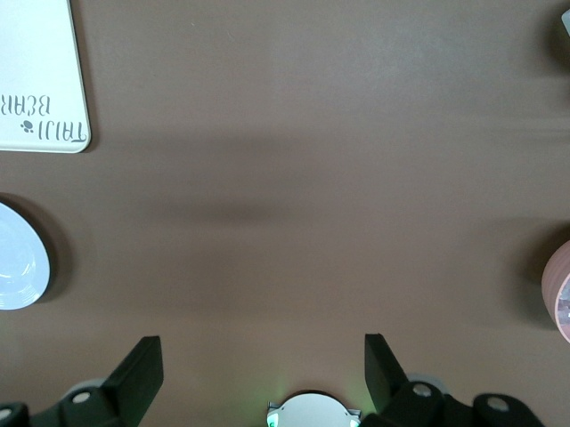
Of the two, the surface at 227,296 and the surface at 443,74, which one is farther back? Return JSON.
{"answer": "surface at 227,296"}
how much further back is the surface at 274,221 compared to the surface at 349,65
Report lengths in cm. A rough figure will do. Return JSON.
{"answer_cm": 9}
Give me the depth of the surface at 285,293. Report lengths in cm. A rough figure will do. Return JSON.
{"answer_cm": 60}
Could you tell me how far apart the surface at 546,119 and the surface at 349,65 really are, in cm? A rough figure will do. Return JSON.
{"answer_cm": 28}
If I drew a straight line from the surface at 285,293 to the surface at 155,111, how long would it be, in cm? A rough figure will do. Return JSON.
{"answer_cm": 36}
Estimate the camera's range to the surface at 155,111. Report lengths in cm. A rough figure will do. Return JSON.
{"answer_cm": 52}
The surface at 546,119: less than 100 cm from camera? Return JSON.
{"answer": true}
Estimate the real-world distance between the surface at 227,296 and the surface at 274,221. Report lengths in cm. A rough figure will do. Return JSON.
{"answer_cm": 17}
